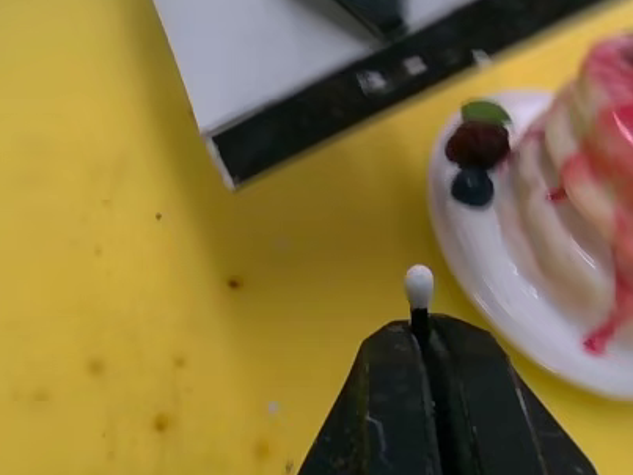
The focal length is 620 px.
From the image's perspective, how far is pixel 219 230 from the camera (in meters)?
0.18

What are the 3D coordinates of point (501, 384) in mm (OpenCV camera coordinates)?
(23, 18, 73)

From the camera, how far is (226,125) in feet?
0.39

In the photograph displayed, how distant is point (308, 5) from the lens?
0.386ft

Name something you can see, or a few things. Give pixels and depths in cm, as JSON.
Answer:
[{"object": "match", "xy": [418, 287], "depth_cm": 10.3}]

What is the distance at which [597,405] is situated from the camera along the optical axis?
0.612 feet

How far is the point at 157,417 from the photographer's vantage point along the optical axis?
151 mm

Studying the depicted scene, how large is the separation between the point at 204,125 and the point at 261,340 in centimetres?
6.8

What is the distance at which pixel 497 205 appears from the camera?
0.20 meters

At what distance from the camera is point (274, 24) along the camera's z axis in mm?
120

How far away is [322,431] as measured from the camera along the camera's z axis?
72mm

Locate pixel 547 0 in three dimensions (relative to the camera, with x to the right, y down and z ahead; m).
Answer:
(0.041, -0.042, 0.108)

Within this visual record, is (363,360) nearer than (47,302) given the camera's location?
Yes

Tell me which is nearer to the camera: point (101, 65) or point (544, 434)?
point (544, 434)

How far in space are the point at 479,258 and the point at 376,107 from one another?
0.292ft

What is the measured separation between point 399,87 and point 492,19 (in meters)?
0.02

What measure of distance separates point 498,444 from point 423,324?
0.03m

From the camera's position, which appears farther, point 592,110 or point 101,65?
point 101,65
